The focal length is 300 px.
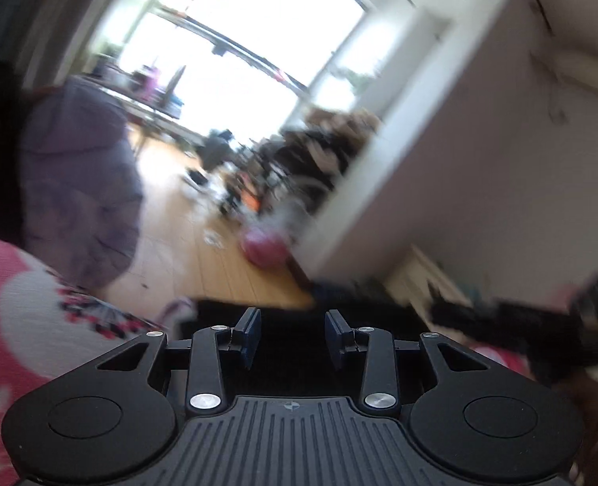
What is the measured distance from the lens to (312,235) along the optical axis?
5.531 feet

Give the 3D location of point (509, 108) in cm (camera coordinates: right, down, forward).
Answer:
(132.9, -85.2, 136.3)

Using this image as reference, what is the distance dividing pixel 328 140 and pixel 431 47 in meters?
1.219

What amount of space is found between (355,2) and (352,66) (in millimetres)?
801

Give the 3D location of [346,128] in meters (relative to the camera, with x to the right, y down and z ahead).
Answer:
(0.277, -0.659, 1.600)

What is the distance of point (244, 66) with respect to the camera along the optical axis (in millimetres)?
2236

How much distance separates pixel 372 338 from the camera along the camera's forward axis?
9.2cm

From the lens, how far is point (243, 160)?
5.637 feet

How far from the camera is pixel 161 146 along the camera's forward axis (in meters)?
2.127

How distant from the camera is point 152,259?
1083mm

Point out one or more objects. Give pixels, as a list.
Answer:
- black garment (502, 322)

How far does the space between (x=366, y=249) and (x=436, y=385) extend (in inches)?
62.04

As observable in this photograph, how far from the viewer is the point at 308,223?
1678 millimetres

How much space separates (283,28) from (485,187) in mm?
2099

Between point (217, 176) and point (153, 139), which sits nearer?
point (217, 176)

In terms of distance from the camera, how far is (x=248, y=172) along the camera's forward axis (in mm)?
1779

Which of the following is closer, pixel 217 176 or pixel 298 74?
pixel 217 176

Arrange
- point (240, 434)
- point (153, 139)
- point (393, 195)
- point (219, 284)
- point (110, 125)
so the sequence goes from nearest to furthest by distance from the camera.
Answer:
1. point (240, 434)
2. point (110, 125)
3. point (219, 284)
4. point (393, 195)
5. point (153, 139)
